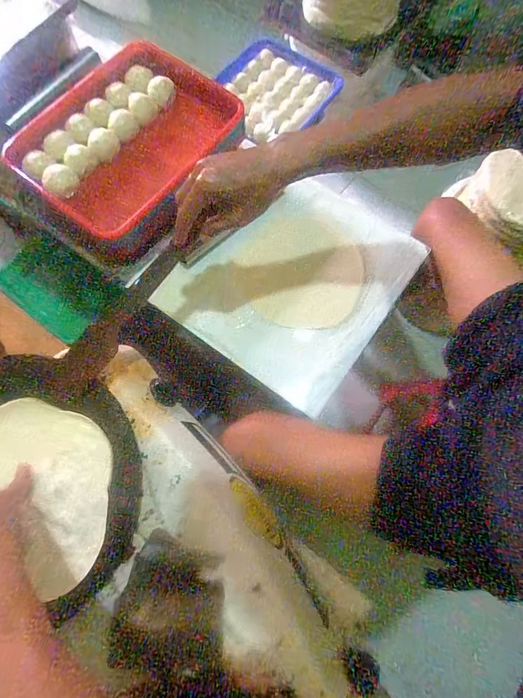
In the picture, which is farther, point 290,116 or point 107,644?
point 290,116

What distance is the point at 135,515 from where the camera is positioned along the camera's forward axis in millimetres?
468

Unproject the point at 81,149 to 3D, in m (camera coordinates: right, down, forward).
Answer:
(-0.309, -0.341, 0.632)

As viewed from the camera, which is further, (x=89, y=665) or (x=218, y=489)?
(x=218, y=489)

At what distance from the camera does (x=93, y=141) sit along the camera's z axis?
2.095 feet

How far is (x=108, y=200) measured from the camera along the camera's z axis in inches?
26.71

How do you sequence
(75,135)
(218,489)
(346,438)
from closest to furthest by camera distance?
(218,489) < (346,438) < (75,135)

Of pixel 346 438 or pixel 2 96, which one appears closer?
pixel 346 438

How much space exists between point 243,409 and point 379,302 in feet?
1.00

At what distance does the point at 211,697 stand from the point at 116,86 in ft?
2.97

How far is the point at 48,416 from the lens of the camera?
468mm

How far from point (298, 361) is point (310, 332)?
0.189 feet

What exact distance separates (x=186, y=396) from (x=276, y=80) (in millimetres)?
805

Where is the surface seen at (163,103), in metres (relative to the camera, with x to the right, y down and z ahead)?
(-0.178, -0.445, 0.667)

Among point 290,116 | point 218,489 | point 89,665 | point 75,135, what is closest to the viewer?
point 89,665

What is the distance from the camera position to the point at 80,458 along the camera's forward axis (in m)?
0.46

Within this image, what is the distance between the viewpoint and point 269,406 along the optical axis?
1.956ft

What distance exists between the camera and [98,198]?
2.185 feet

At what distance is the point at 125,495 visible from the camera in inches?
18.43

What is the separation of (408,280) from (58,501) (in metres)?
0.64

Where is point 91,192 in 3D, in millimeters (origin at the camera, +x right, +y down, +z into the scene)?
(-304, -279, 657)

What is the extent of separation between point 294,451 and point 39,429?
357 mm

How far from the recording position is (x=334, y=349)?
0.63 meters
